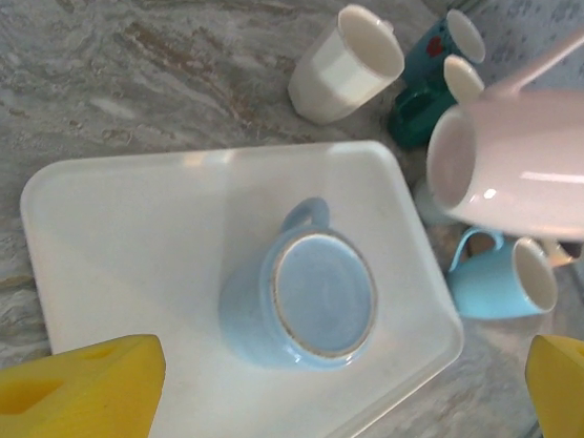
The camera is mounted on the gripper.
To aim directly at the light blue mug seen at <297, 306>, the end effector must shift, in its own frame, down.
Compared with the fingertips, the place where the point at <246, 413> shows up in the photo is lower.
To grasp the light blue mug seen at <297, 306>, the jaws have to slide left.
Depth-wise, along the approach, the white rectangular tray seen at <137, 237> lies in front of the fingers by 19.5 centimeters.
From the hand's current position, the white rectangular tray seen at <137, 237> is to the left.
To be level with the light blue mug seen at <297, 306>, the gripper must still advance 14.8 centimeters.
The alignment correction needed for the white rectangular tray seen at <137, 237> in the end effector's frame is 15.4 centimeters to the left and 8.3 centimeters down.
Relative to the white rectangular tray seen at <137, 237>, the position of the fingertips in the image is lower.
